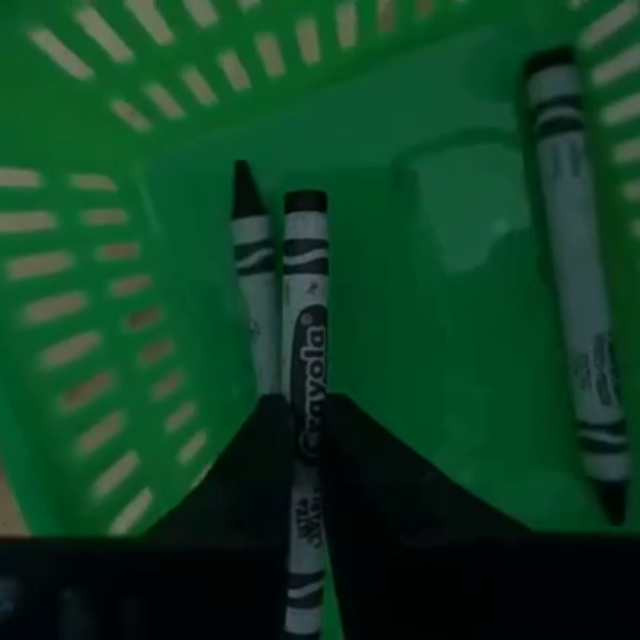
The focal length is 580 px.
Question: Tell me how long the silvery-grey crayon near column 553, row 72 is, end to end. Reply in plain English.
Answer: It's about 9.1 centimeters long.

Question: Quick one: depth of the green slatted plastic basket? Reply in plain English.
Answer: Somewhere near 9.8 centimeters.

Question: How far are the green slatted plastic basket near column 66, row 114 and the silvery-grey crayon near column 553, row 72 from each other? Reply in plain English.
Answer: It comes to 8.5 centimeters.

Question: depth from camera for the silvery-grey crayon near column 553, row 72
Reply in plain English.
Answer: 10.0 centimeters from the camera.

